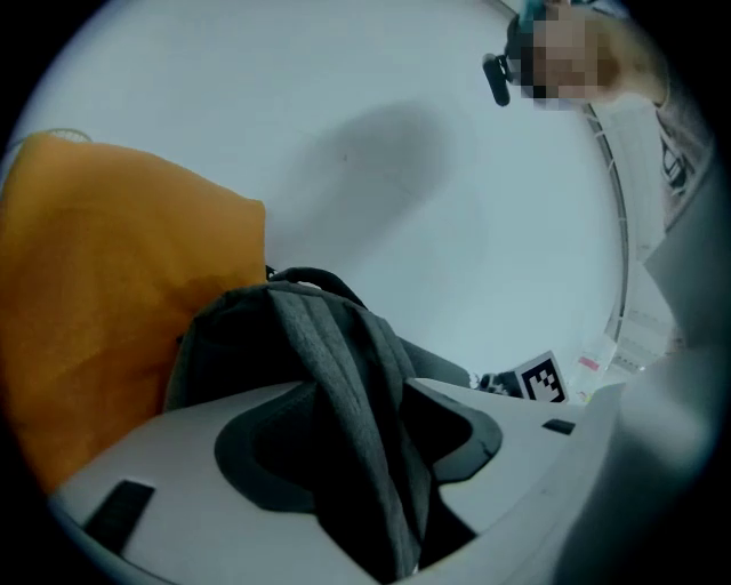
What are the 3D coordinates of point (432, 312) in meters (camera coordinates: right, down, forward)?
(0.169, 0.050, 0.425)

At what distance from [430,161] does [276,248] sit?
397 mm

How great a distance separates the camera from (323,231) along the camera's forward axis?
1.104ft

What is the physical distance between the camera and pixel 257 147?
0.862 ft

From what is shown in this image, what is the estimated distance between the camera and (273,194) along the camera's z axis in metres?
0.298

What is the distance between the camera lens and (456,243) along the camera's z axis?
15.40 inches

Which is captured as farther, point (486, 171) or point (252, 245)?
point (486, 171)

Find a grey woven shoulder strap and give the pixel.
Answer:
(343,399)

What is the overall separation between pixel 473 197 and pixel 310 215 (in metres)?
0.403

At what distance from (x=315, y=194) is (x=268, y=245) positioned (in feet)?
0.462

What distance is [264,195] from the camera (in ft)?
0.966

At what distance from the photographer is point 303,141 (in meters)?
0.279

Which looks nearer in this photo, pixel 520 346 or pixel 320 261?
pixel 320 261

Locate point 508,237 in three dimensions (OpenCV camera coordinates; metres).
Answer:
(0.425, -0.167, 0.415)

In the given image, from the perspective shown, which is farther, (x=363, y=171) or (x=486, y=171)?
(x=486, y=171)

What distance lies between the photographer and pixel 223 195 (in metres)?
0.167

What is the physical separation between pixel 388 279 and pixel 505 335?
0.493 meters

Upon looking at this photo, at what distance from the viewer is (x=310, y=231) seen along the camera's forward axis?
33.1cm
